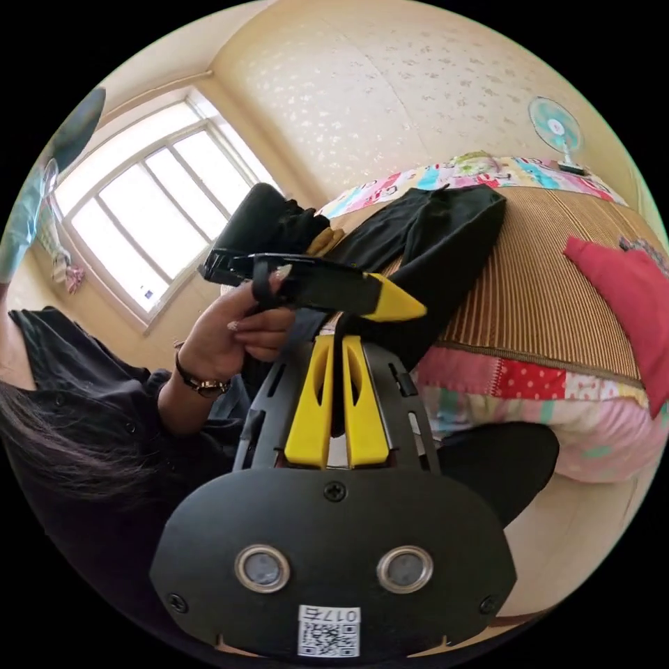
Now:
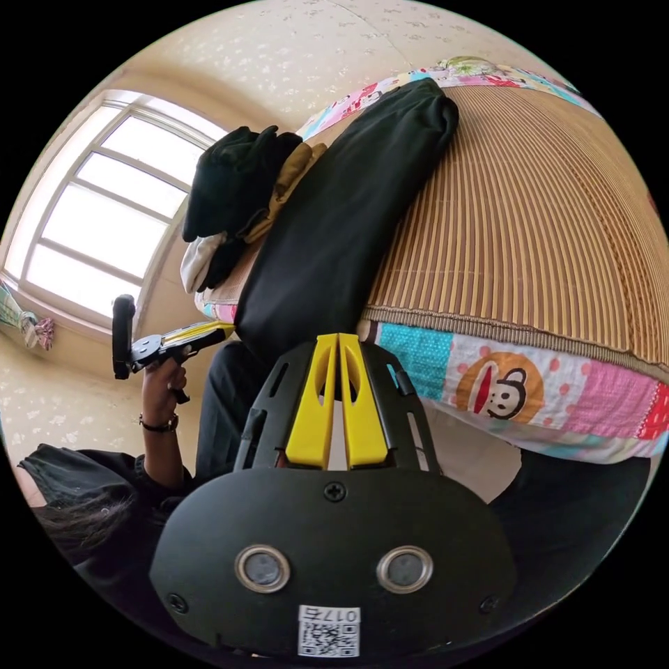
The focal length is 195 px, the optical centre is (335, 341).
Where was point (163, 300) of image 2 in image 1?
[185, 304]
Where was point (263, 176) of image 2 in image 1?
[301, 246]
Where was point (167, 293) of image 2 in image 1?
[191, 299]
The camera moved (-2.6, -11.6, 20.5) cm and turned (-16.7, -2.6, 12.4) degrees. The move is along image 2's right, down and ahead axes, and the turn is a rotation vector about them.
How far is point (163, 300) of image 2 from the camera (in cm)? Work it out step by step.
Same point in image 1: (185, 304)
Lens distortion: too large to triangulate
Estimated depth ≈ 100.4 cm
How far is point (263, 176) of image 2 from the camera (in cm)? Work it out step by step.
Same point in image 1: (301, 246)
Lens distortion: too large to triangulate
Estimated depth ≈ 31.6 cm
